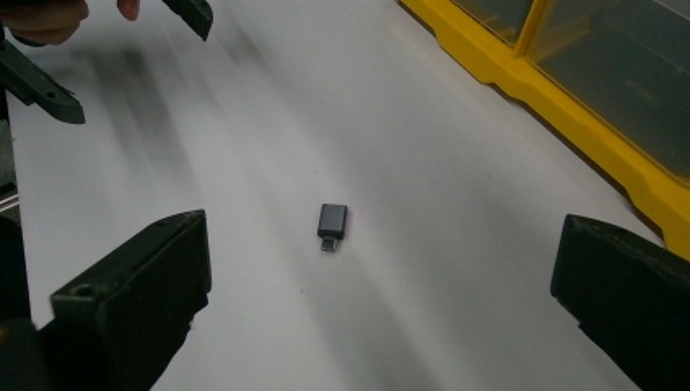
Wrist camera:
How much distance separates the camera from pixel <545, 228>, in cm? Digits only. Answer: 19.4
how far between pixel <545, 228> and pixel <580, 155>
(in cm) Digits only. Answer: 5.8
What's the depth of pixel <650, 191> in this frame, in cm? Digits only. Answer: 17.6
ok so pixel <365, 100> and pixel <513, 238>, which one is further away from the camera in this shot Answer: pixel <365, 100>
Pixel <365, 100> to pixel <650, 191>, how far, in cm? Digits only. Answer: 16.9
